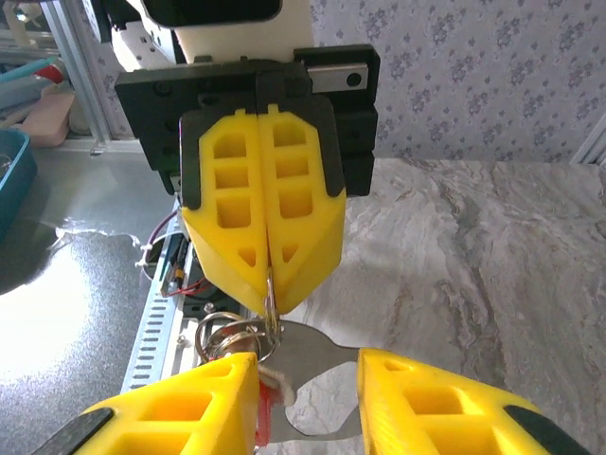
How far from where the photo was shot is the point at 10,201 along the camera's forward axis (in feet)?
1.745

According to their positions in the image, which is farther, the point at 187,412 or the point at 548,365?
the point at 548,365

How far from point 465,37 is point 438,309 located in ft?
1.532

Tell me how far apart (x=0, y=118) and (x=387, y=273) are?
780mm

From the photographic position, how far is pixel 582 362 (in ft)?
1.476

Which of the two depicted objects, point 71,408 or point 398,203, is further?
point 398,203

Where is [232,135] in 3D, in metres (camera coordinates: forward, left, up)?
(0.122, 0.024, 0.031)

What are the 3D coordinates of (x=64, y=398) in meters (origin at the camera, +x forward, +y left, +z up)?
(0.385, 0.252, -0.179)

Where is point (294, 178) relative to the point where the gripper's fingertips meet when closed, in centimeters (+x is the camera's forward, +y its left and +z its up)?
(2.2, 0.4, 5.1)

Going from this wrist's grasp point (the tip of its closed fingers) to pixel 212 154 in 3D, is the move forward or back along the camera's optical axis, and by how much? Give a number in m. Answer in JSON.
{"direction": "forward", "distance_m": 0.025}

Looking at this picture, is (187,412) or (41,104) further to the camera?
(41,104)

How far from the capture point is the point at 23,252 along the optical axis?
0.509m

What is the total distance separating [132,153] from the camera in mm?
687

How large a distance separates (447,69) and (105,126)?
644 millimetres

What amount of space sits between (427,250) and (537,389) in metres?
0.223

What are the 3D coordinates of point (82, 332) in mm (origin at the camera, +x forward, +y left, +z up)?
(438, 264, -124)

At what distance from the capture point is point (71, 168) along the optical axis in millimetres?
642

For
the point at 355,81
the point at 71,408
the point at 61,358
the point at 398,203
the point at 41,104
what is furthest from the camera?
the point at 41,104

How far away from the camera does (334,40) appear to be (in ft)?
2.036

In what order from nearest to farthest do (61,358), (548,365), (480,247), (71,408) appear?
1. (71,408)
2. (61,358)
3. (548,365)
4. (480,247)

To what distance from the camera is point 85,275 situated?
0.492m

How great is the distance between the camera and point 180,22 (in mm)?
122

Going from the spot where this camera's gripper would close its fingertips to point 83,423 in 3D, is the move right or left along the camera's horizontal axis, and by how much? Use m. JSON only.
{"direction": "left", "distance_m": 0.038}

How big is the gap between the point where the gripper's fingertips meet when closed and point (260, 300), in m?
0.023

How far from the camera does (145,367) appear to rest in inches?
16.29

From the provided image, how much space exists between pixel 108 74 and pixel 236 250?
688mm

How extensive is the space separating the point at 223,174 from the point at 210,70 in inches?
1.89
